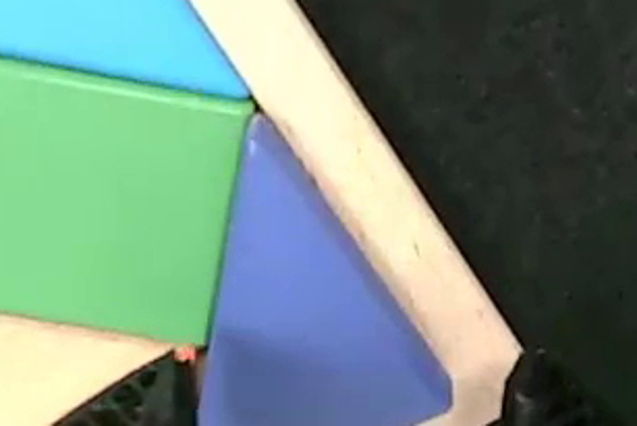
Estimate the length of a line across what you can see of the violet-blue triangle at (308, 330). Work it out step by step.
Physical span ~ 3.2 cm
Edge pixels: (217, 317), (428, 348)
Apparent span = sqrt((428 - 217)**2 + (348 - 317)**2) = 213 px
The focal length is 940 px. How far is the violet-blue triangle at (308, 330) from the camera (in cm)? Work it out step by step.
Distance from the camera = focal length * physical span / apparent span = 940 * 3.2 / 213 = 14.1 cm
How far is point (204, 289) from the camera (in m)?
0.137
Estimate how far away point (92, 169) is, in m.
0.130
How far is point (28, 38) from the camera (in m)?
0.123
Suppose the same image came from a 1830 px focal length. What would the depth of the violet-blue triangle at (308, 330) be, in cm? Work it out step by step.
Distance from the camera = focal length * physical span / apparent span = 1830 * 3.2 / 213 = 27.5 cm
